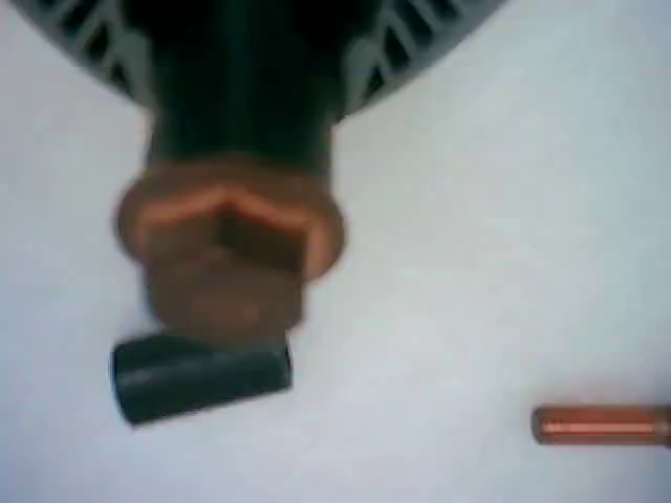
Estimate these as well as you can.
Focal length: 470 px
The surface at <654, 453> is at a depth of 168 millimetres.
